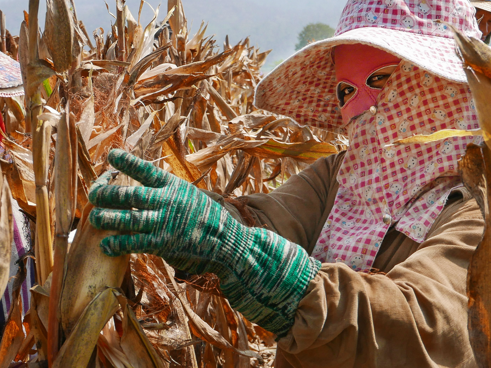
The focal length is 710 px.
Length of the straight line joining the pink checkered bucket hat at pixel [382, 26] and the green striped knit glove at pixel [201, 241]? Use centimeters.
42.5
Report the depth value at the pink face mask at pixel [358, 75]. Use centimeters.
97.1
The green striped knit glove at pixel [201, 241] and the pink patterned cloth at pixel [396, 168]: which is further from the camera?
pink patterned cloth
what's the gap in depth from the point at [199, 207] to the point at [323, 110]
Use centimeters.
43.8
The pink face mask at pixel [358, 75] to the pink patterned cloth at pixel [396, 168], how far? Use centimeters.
14.0
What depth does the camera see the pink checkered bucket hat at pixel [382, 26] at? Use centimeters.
97.0
